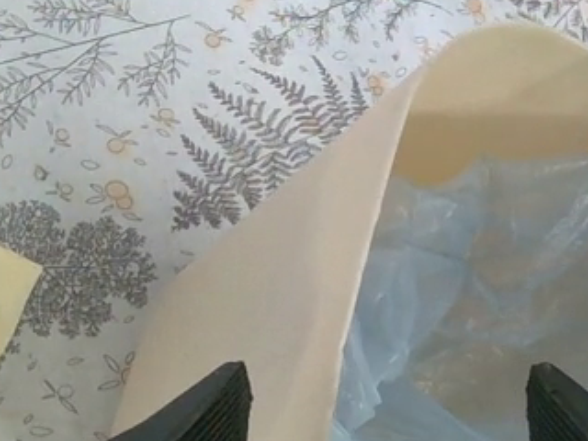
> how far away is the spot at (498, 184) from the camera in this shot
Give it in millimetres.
238
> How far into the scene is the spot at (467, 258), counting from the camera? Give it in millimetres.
243
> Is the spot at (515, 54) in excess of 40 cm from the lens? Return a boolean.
false
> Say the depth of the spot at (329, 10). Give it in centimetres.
51
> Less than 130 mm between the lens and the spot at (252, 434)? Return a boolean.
false
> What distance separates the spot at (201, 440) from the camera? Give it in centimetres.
11
